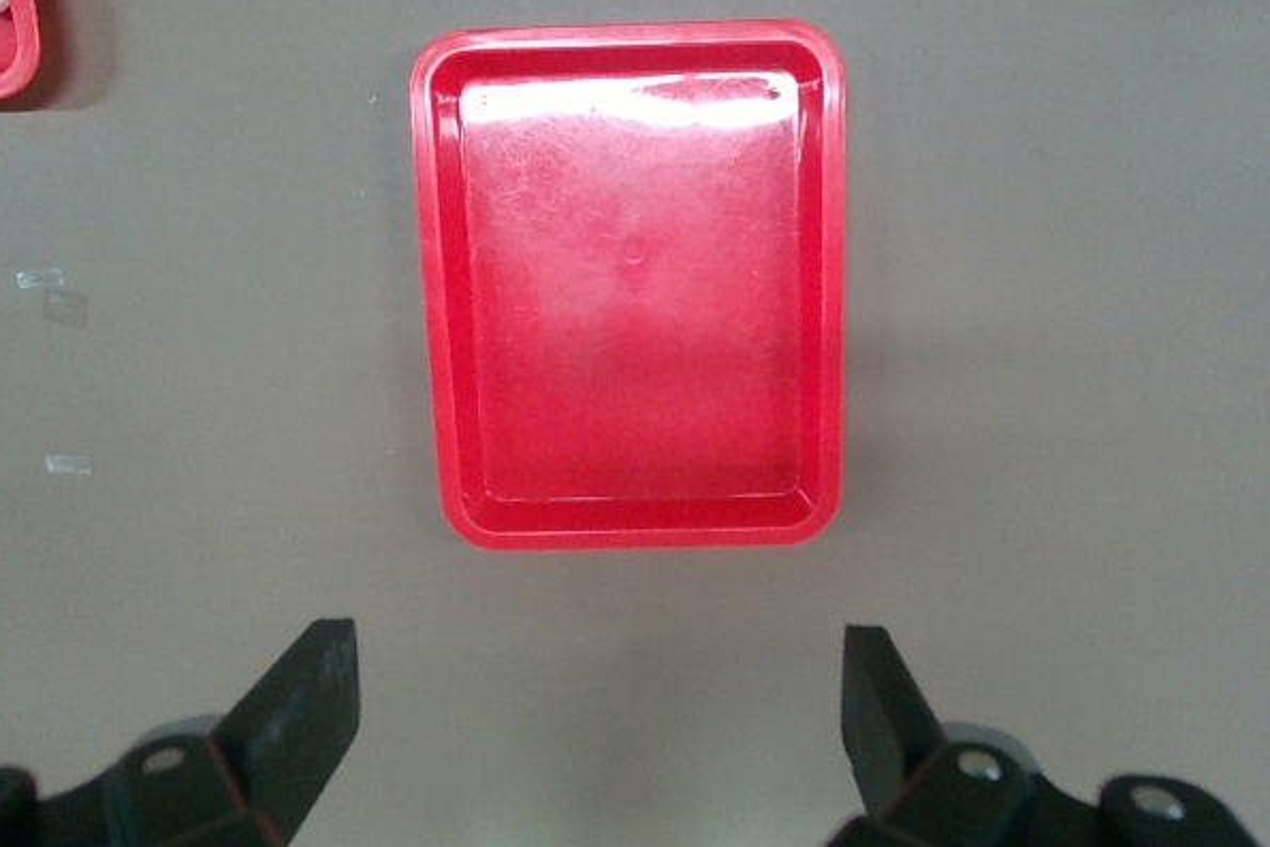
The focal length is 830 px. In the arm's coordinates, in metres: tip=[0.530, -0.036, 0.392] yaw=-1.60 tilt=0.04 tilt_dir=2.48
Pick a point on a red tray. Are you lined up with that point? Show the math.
Red tray: pixel (632, 286)
Going straight down, the gripper lands at: (655, 343)
Gap right in the picture ≈ -0.014 m
Gap up in the picture ≈ 0.038 m
Picture right, in the arm's axes = (cos(yaw), sin(yaw)) = (cos(-1.60), sin(-1.60)) = (-0.029, -1.000)
Picture up, in the arm's axes = (-sin(yaw), cos(yaw)) = (1.000, -0.029)
Move = gap right · picture right + gap up · picture up = -0.014 · (-0.029, -1.000) + 0.038 · (1.000, -0.029) = (0.038, 0.013) m
Goal = tip + move = (0.530, -0.036) + (0.038, 0.013) = (0.568, -0.023) m
Length of the move = √(0.038² + 0.013²) = 0.040 m
Lined up (within 0.02 m)? 0.040 ≥ 0.02, so no
